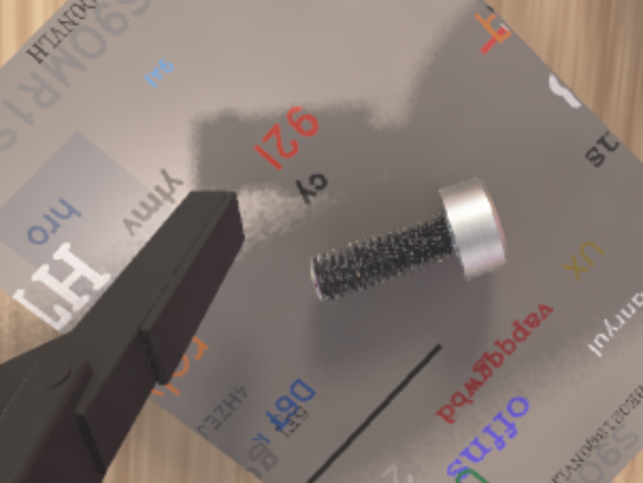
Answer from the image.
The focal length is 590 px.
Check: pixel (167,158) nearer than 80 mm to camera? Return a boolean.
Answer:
False
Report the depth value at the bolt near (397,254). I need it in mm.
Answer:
143 mm
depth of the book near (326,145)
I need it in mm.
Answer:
152 mm
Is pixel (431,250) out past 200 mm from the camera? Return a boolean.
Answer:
False
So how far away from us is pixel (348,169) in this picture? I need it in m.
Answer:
0.153 m
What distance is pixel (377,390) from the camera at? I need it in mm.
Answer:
171 mm
